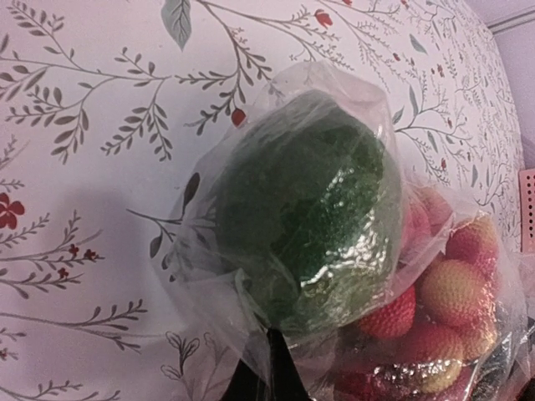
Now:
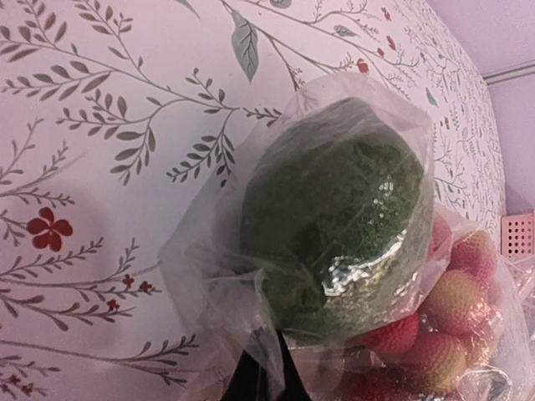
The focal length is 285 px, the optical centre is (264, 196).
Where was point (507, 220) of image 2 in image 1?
[525, 173]
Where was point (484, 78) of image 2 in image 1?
[488, 26]
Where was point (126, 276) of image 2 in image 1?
[72, 245]
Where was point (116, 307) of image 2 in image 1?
[66, 274]
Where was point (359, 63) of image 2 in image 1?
[317, 14]
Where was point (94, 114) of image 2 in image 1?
[34, 107]
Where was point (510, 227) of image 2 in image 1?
[528, 181]
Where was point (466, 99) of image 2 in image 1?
[466, 47]
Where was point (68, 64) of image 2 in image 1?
[11, 69]
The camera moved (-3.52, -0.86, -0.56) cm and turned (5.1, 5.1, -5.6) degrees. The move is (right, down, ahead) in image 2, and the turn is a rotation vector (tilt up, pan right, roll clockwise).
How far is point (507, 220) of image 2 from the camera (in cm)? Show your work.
Same point in image 1: (525, 173)
Lens distortion: too large to triangulate
Depth by eye ≈ 45.9 cm
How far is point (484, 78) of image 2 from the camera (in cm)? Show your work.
Same point in image 1: (488, 26)
Lens distortion: too large to triangulate
Depth by eye ≈ 59.5 cm
